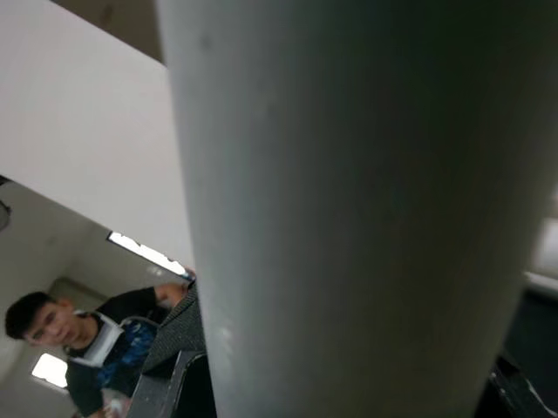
the surface at (173, 333) camera range - 67 mm
sensor-to-surface at (180, 351) distance - 64 mm
the surface at (146, 367) range from camera - 64 mm
viewer distance to the surface at (156, 389) - 61 mm
d(the surface at (146, 367), the surface at (330, 205)) - 47 mm
